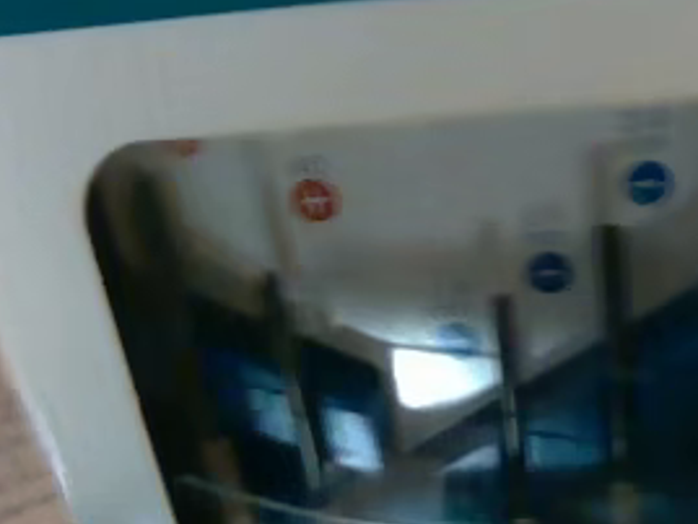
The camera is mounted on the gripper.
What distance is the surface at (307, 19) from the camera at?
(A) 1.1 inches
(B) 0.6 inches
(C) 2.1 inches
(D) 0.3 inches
C

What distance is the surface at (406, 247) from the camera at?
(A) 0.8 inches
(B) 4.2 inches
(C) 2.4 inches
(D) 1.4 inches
C

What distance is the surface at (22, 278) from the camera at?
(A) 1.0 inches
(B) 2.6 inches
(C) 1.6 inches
B

